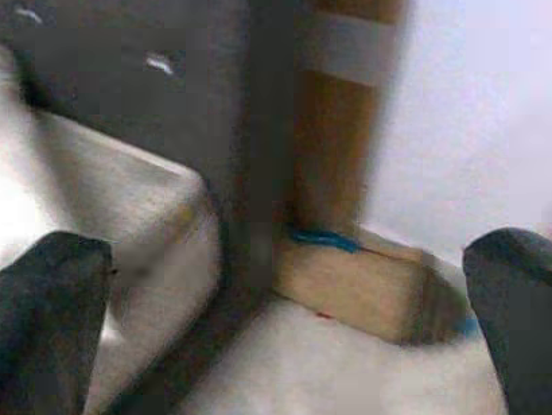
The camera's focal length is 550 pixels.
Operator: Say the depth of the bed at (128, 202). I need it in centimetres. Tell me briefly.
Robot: Maybe 75.0 cm.
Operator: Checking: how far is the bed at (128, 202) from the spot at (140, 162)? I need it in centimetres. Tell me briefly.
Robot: Estimated: 10.4 cm.
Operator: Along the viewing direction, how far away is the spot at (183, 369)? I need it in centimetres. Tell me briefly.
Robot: Maybe 87.2 cm.
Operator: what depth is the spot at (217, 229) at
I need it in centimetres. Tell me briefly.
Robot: I'd estimate 82.7 cm.
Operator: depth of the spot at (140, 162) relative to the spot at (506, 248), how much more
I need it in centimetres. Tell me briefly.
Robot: By about 73.9 cm.
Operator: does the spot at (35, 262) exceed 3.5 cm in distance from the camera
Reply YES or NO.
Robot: YES
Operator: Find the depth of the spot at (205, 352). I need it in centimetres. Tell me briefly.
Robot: Looks like 92.2 cm.
